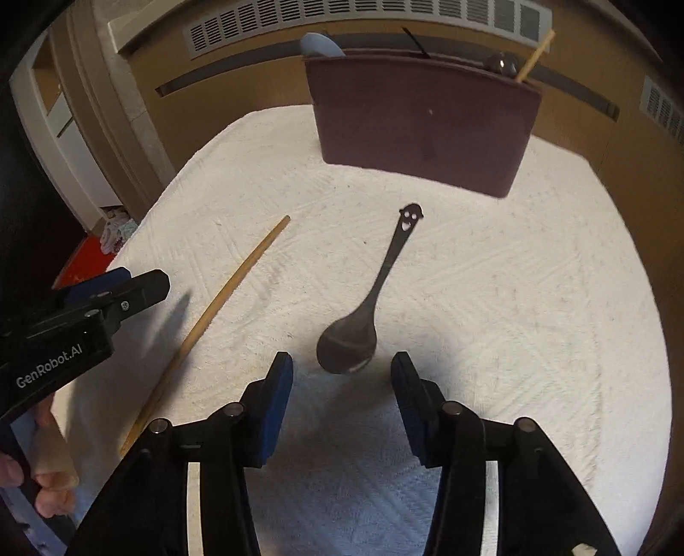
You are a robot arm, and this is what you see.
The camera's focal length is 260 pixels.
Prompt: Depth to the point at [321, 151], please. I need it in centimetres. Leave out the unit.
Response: 23

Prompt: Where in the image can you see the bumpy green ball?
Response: No bumpy green ball in view.

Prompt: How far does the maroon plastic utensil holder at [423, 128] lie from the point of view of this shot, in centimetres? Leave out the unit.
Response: 17

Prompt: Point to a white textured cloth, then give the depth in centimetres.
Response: [534, 300], 13 cm

